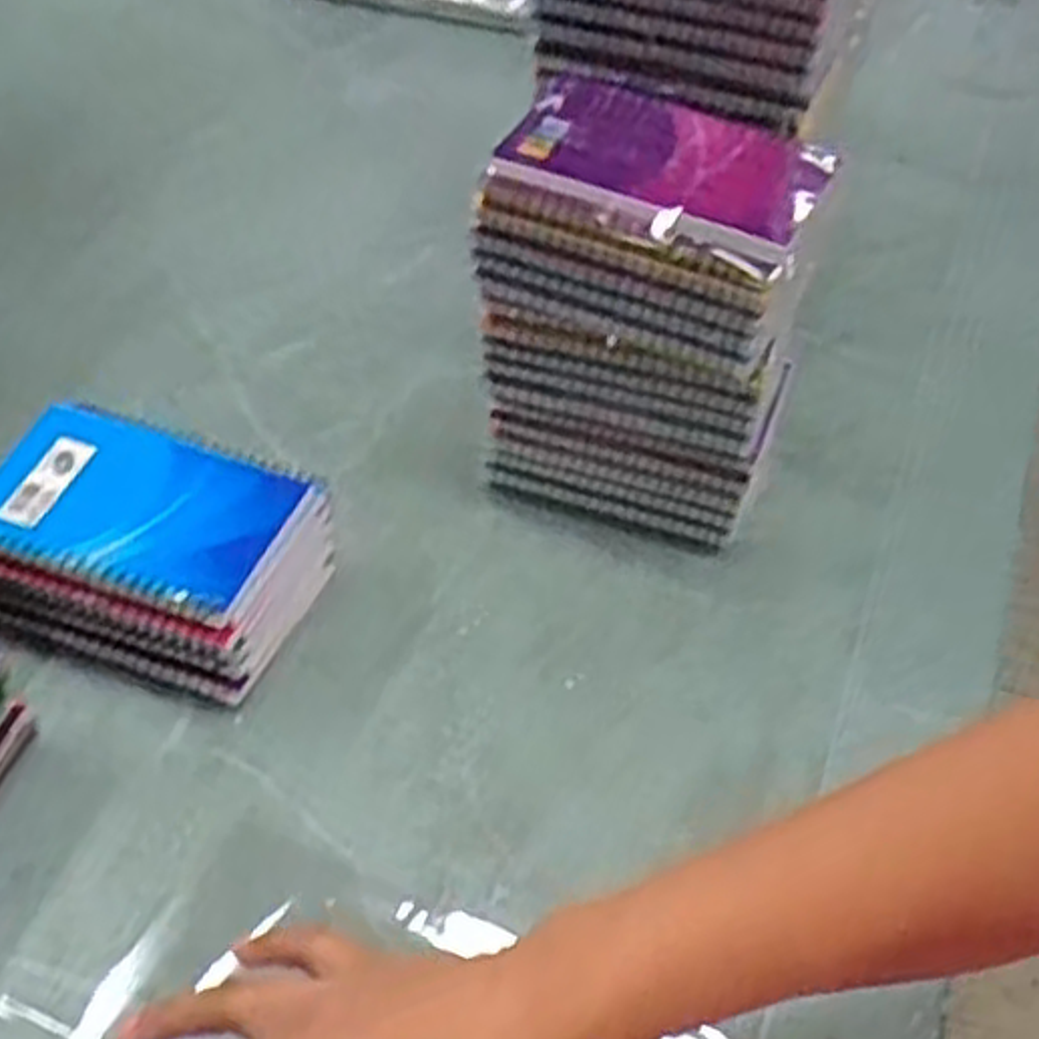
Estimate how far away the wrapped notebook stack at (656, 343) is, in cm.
58.6
